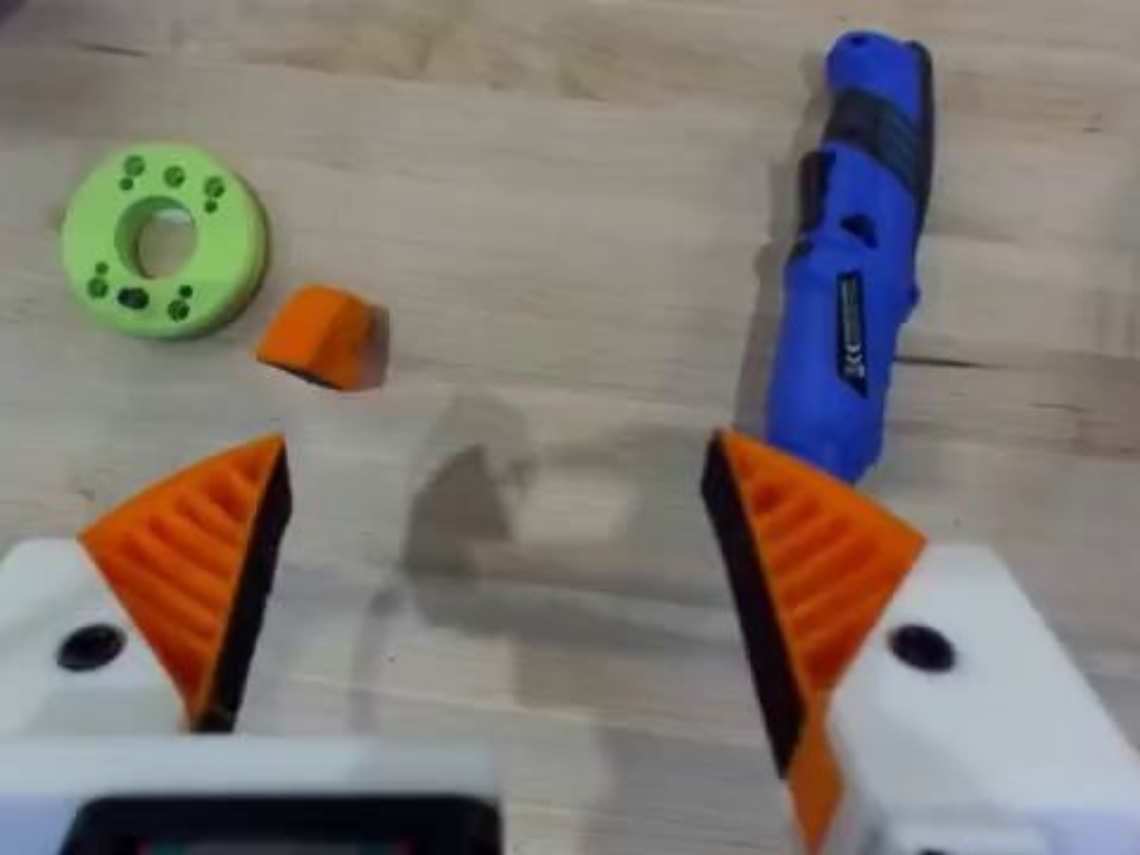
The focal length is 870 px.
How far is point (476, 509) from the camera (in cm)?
39.5
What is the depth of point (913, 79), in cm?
36.4
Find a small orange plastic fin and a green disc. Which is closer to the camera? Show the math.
Small orange plastic fin: at (324, 321), depth ≈ 33.2 cm
Green disc: at (155, 179), depth ≈ 39.1 cm
Compare the depths: 33.2 < 39.1
Closer: small orange plastic fin
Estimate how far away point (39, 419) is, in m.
0.407
